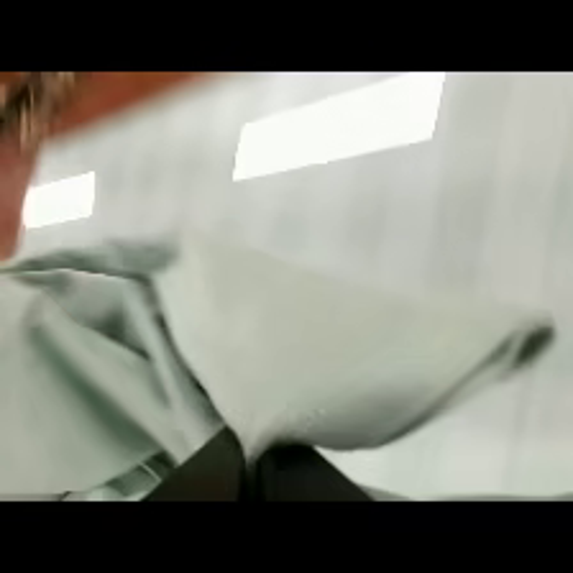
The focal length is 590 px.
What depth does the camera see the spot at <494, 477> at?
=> Maybe 0.35 m.
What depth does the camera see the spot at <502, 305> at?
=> Maybe 0.37 m.
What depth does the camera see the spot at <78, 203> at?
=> Maybe 0.82 m.
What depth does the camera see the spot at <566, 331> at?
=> Maybe 0.35 m.
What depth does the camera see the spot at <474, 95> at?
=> Maybe 0.41 m.
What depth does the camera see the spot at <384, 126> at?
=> Maybe 0.47 m.
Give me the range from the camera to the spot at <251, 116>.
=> Estimated at 0.60 m.
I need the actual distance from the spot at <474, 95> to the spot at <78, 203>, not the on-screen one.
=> It's about 0.56 m.
